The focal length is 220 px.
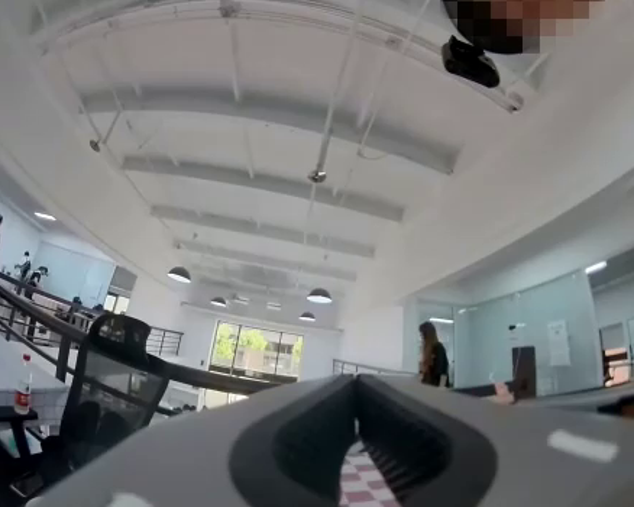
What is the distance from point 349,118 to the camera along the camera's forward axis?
92.75 inches

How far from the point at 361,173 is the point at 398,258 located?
1.734 metres

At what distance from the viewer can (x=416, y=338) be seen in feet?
11.421

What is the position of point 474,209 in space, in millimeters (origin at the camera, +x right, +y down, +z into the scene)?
(1836, -554, 2170)

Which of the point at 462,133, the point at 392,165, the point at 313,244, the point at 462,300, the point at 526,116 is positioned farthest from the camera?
the point at 313,244

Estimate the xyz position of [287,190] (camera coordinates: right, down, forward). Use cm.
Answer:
(-50.8, -105.8, 364.6)

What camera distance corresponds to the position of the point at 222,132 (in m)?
2.840

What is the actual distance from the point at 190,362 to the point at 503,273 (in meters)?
7.577

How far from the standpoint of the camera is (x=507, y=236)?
1675 mm

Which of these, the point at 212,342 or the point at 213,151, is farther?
the point at 212,342

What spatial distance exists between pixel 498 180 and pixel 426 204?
1406mm

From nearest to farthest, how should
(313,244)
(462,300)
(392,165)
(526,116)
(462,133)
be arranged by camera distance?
(526,116) → (462,133) → (392,165) → (462,300) → (313,244)

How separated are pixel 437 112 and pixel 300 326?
5697 mm

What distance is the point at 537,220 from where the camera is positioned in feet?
4.387

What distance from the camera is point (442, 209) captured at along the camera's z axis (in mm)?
2787

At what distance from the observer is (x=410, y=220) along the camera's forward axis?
12.069 ft

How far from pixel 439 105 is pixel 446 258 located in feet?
6.209

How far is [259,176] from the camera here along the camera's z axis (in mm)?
3610

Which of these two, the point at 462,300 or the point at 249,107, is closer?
the point at 249,107

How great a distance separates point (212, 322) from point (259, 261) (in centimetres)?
219.6

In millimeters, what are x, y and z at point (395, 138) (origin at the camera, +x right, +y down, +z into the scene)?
(942, -1454, 2445)

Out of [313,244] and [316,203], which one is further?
[313,244]

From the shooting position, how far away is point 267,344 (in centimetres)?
564.6
